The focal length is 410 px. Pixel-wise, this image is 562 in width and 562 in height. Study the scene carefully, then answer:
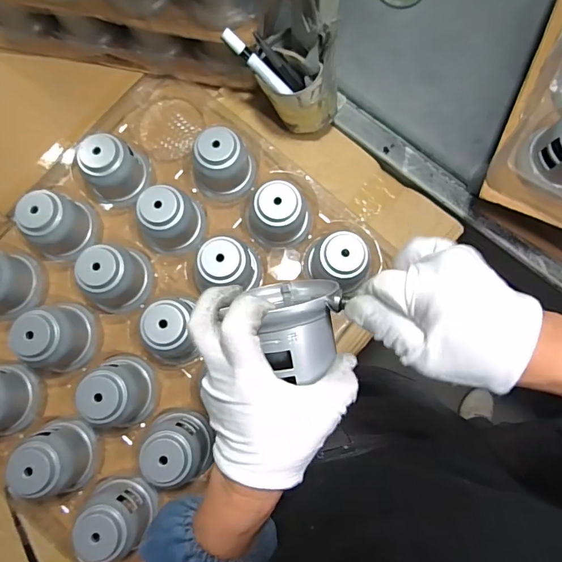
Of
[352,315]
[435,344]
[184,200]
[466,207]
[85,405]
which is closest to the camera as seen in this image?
[435,344]

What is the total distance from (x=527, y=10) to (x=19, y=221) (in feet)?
2.632

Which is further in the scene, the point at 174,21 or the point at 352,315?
the point at 174,21

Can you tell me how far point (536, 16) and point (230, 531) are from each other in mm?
804

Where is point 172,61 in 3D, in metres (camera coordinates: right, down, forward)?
(-0.161, -0.325, 0.615)

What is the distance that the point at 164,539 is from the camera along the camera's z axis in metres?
0.290

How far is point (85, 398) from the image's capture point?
1.564 ft

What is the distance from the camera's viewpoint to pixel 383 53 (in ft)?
2.117

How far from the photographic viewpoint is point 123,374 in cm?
49.2

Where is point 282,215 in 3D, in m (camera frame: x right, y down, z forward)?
(0.002, -0.081, 0.513)

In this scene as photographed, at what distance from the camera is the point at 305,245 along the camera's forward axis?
580 millimetres

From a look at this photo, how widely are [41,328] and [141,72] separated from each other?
409mm

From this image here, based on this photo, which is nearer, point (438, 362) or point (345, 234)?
point (438, 362)

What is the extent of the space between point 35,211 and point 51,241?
0.041 m

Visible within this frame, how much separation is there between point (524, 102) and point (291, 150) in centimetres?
31.3

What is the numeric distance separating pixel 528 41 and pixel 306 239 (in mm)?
466

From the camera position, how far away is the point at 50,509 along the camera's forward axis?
0.527m

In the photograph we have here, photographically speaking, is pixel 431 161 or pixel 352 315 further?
pixel 431 161

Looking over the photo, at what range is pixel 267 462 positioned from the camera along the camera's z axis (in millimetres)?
268

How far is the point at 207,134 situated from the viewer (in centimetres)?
52.4

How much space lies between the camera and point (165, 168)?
0.612 m

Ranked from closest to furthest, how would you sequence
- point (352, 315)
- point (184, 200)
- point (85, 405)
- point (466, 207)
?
point (352, 315), point (85, 405), point (184, 200), point (466, 207)

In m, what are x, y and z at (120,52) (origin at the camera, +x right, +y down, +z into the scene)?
(-0.235, -0.335, 0.608)
